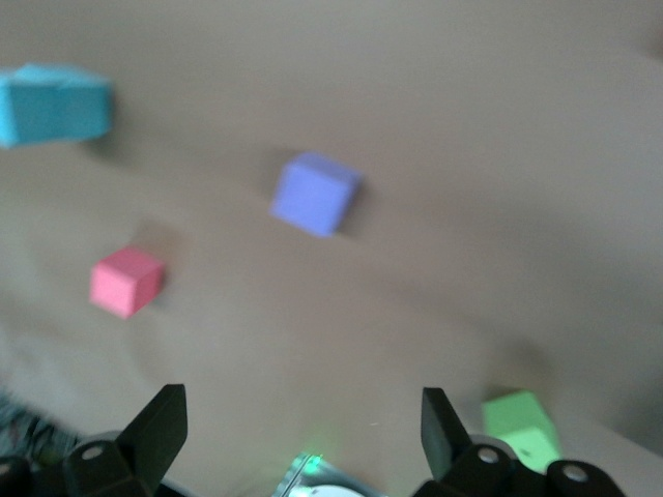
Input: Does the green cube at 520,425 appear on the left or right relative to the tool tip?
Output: Right
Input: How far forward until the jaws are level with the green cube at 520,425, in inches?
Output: Roughly 10 inches
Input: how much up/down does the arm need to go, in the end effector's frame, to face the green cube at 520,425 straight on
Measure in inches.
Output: Down: 7 inches
